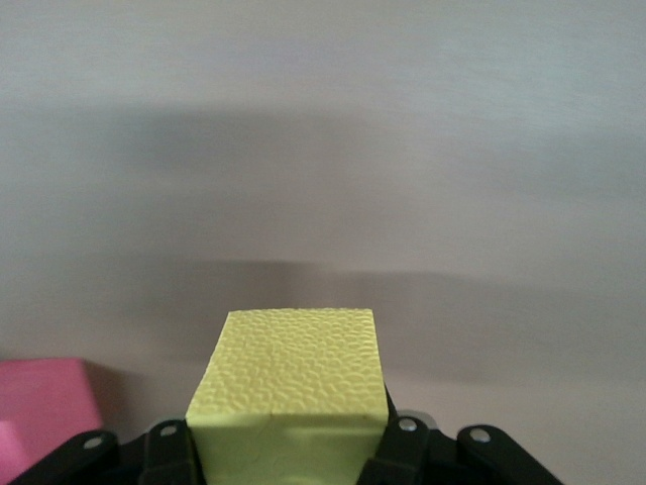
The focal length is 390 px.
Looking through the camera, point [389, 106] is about 20 centimetres away.
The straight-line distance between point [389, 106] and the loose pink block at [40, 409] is 27 centimetres.
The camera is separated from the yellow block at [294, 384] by 12 centimetres.
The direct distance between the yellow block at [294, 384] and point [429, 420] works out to 18 centimetres.
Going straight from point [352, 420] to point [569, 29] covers 20 centimetres.
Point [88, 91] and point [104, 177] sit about 5 centimetres from each other.
